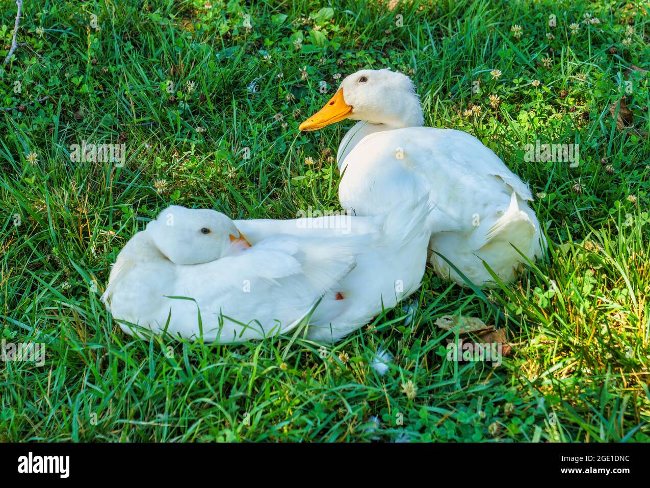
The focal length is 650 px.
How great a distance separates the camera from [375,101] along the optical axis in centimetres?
357

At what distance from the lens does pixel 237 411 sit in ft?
8.44

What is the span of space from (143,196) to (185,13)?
1710mm

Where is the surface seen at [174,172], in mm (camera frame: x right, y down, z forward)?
(-868, -410, 3729)

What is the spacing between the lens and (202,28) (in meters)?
4.40

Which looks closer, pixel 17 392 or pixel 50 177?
pixel 17 392

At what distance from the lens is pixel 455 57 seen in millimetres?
4299

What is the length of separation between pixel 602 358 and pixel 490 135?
169 cm

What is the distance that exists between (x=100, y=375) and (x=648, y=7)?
14.3 feet

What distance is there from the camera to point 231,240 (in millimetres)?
2820

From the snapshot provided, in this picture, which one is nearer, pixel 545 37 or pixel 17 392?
pixel 17 392

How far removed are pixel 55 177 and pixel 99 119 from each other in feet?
2.05

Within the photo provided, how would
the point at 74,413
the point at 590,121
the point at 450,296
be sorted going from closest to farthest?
the point at 74,413 < the point at 450,296 < the point at 590,121

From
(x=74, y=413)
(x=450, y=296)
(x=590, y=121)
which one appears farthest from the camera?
(x=590, y=121)

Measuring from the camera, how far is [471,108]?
4084 mm

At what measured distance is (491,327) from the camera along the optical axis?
9.46ft

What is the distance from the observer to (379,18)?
178 inches

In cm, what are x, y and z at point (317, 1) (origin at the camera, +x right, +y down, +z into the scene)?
(-5, -171, 457)

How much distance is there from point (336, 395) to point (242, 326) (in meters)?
0.47

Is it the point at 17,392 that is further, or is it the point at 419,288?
the point at 419,288

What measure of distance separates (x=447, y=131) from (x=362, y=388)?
4.91 ft

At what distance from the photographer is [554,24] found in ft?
14.5

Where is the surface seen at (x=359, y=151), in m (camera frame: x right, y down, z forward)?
(0.18, -0.49, 3.41)
